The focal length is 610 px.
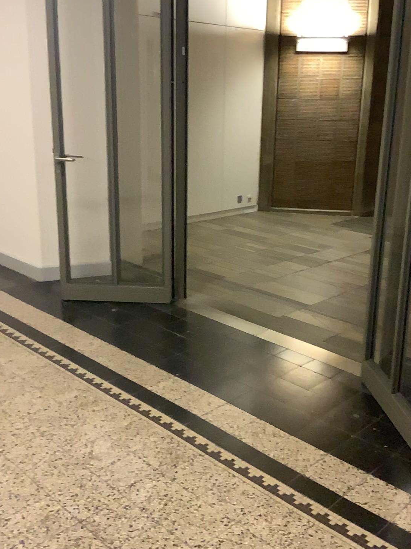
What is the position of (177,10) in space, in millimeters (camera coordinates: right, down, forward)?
(-187, -1747, 3957)

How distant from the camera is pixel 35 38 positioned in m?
4.45

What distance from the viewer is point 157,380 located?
3270 millimetres

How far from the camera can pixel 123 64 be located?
15.9ft

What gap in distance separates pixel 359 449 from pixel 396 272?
90 centimetres

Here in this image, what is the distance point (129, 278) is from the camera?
478 cm

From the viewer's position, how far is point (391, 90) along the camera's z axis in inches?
113

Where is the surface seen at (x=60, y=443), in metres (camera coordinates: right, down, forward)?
(-0.63, 0.74, 2.69)

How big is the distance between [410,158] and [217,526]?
73.1 inches

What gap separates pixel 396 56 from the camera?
9.27ft

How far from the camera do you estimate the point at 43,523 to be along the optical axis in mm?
2212

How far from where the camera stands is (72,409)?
2.98 meters

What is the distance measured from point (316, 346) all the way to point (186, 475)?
149cm

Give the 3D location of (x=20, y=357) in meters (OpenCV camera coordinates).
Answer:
(-1.06, 0.48, 3.52)

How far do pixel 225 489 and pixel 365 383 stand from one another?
3.54 ft

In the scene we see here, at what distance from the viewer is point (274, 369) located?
342cm

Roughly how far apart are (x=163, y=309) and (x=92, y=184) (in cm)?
131

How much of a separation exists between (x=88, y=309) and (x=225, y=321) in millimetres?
964
